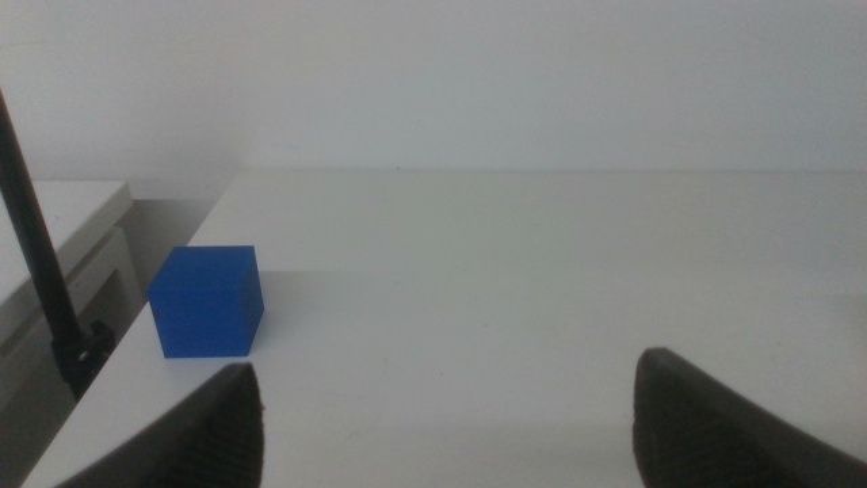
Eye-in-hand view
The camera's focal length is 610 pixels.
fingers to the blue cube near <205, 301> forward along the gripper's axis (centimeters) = 22.8
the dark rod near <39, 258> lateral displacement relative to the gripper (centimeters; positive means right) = -28.6
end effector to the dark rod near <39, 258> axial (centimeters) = 31.1
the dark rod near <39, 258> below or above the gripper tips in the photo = above
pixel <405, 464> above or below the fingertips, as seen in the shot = below
